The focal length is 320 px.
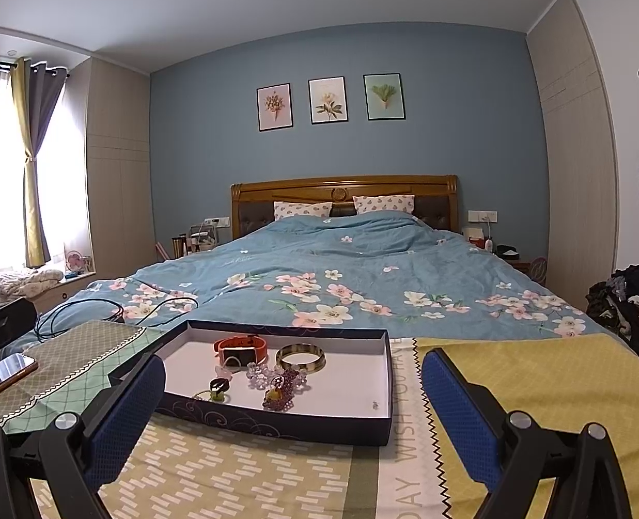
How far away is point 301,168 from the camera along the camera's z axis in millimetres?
2486

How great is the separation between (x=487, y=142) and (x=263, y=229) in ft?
6.151

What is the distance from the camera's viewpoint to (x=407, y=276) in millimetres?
1162

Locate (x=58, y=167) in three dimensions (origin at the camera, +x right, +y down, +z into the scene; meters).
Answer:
(-2.199, -0.819, 1.938)

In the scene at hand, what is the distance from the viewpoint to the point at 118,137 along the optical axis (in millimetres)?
2281

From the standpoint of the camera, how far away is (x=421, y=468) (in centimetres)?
20.2

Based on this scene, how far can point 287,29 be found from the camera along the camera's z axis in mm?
2210

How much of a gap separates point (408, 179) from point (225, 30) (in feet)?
6.434

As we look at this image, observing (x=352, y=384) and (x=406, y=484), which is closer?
(x=406, y=484)

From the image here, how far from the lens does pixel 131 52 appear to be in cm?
201.4

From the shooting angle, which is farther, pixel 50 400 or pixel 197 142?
pixel 197 142

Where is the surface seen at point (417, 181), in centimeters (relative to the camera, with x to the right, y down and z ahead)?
(73.7, -58.2, 225.5)

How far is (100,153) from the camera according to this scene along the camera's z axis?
2.104m

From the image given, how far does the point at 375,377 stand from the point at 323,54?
266.3 centimetres

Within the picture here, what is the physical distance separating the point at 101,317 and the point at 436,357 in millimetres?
938

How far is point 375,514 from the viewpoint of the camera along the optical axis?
16.2 centimetres

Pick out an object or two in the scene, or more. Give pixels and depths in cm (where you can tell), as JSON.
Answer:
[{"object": "orange watch", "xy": [238, 347]}, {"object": "black ring", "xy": [218, 385]}, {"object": "phone", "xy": [3, 377]}, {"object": "gold bangle", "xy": [300, 357]}, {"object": "yellow cloth", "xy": [548, 385], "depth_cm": 27.2}, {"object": "clear bead bracelet", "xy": [262, 373]}]
